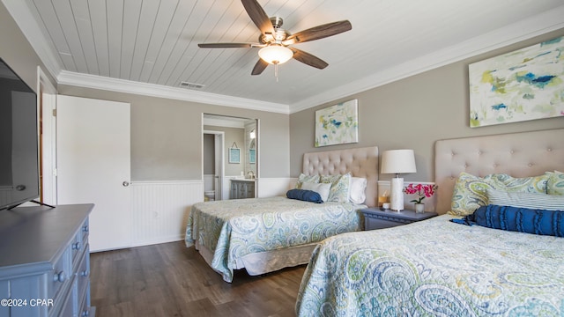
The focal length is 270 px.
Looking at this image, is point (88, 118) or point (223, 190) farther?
point (223, 190)

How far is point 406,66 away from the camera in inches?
130

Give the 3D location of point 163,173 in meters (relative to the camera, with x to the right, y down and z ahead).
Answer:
(-1.89, 0.23, 4.33)

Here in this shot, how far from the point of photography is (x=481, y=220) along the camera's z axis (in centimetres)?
202

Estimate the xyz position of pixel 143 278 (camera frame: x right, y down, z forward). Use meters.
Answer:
(-1.45, 1.26, 2.85)

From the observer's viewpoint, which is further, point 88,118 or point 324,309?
point 88,118

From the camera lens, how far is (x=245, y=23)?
2.42 m

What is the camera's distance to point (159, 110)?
4.31 m

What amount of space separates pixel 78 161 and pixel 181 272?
6.83 feet

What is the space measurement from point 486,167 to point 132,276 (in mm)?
3752

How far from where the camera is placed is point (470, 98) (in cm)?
275

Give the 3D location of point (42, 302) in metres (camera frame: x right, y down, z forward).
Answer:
(-0.66, 0.39, 0.75)

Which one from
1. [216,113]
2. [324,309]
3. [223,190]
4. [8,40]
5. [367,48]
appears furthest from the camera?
[223,190]

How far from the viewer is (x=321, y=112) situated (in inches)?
181

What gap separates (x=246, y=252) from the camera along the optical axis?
271 cm

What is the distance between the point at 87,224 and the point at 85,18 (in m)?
1.74

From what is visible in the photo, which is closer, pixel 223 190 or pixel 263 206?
pixel 263 206

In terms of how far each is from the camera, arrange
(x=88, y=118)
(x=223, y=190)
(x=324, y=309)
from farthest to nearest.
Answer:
1. (x=223, y=190)
2. (x=88, y=118)
3. (x=324, y=309)

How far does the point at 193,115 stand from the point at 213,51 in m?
1.81

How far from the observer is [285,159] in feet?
17.9

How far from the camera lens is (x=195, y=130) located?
458 centimetres

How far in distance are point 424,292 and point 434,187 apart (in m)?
2.21

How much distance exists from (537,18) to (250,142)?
19.5ft
